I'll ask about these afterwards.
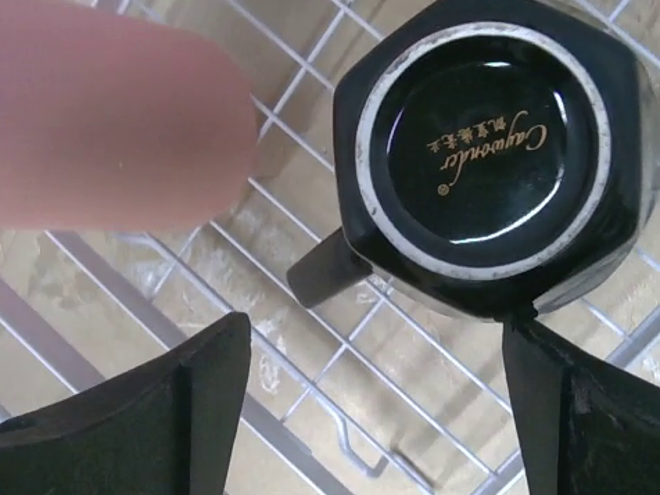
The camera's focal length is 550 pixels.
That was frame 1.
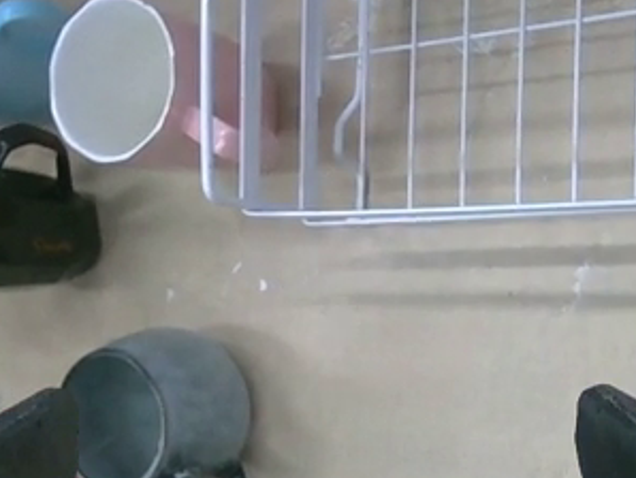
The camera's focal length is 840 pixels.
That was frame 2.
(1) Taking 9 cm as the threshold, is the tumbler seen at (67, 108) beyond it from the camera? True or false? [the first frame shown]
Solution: true
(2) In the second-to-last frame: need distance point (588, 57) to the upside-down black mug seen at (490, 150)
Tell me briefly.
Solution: Approximately 2.4 cm.
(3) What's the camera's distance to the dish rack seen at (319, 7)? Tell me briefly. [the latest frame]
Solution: Looks like 44.9 cm.
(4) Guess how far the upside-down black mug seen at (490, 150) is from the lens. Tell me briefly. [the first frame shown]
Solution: Roughly 10.5 cm from the viewpoint.
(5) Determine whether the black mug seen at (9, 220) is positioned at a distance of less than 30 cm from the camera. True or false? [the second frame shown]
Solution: false
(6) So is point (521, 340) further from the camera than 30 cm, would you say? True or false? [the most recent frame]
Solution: true
